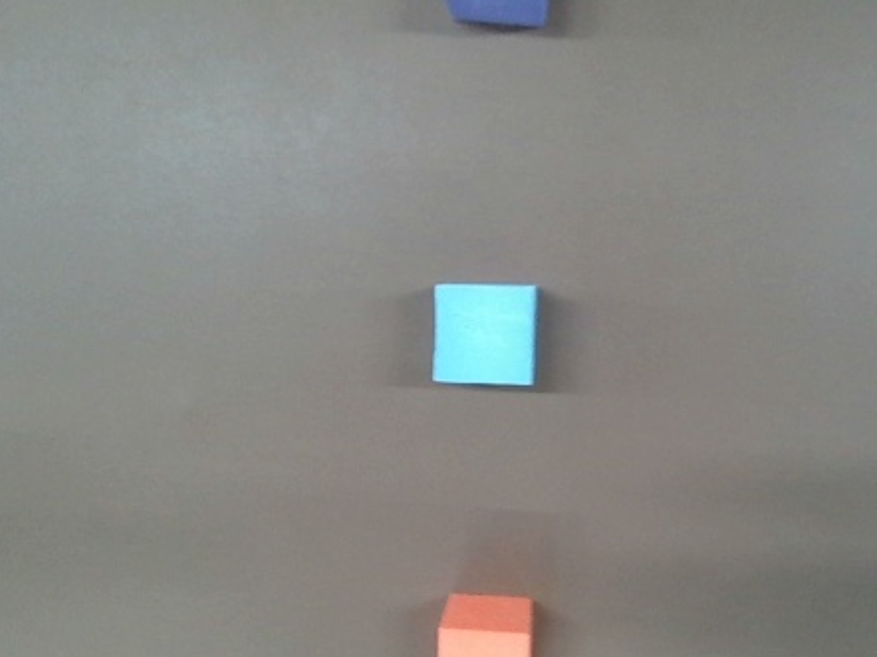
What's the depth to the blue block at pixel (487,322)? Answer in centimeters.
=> 46.7 centimeters.
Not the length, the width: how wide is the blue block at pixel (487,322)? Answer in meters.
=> 0.060 meters.
